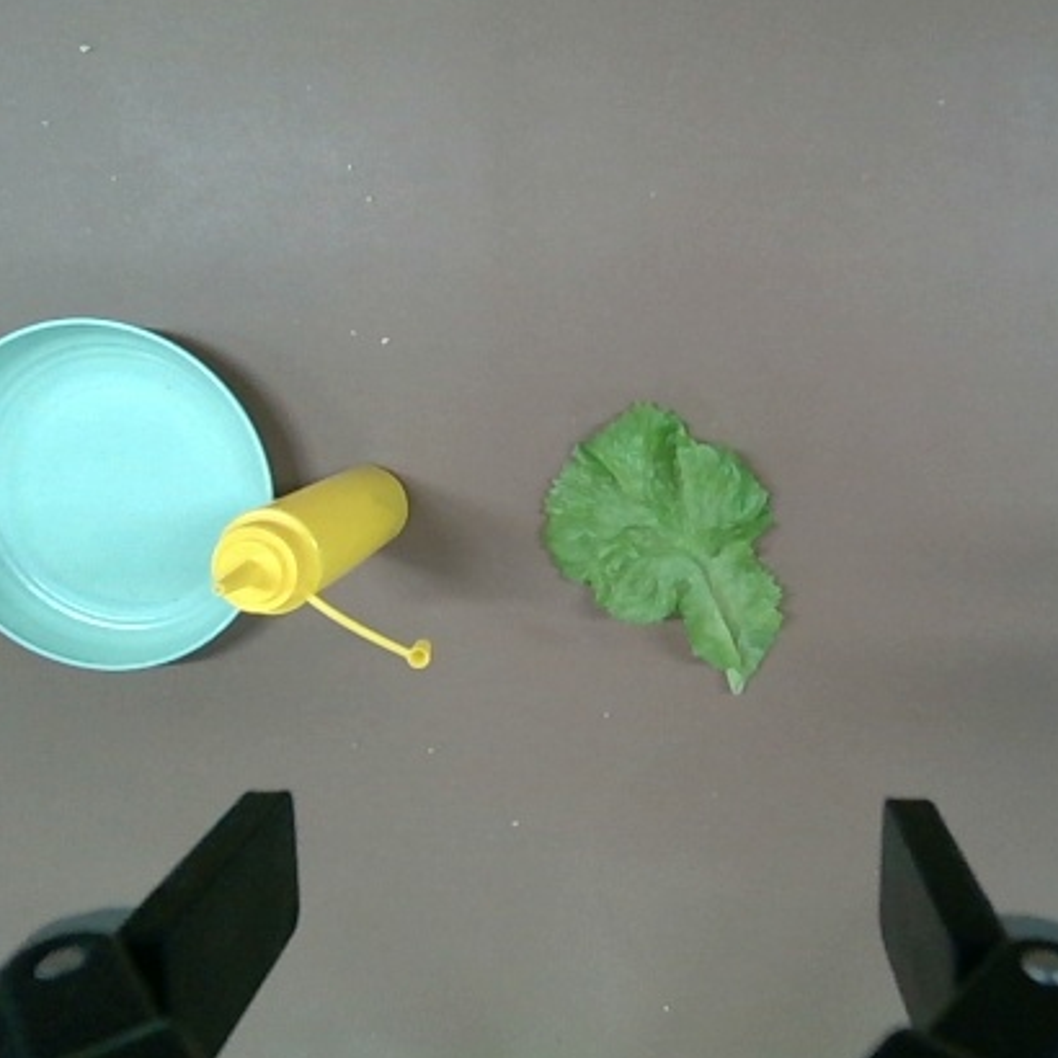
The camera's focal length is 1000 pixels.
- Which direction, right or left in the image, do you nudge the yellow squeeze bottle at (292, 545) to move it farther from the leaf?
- Left.
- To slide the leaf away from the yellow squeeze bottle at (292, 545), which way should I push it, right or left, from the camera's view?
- Right.
